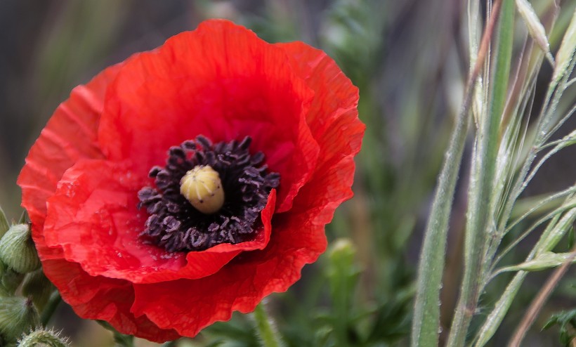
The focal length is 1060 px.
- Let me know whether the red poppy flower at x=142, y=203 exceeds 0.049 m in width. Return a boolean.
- true
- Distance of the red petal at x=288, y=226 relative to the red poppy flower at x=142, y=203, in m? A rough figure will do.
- ~0.03 m
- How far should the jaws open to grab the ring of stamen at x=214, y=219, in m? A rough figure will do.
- ~0.03 m
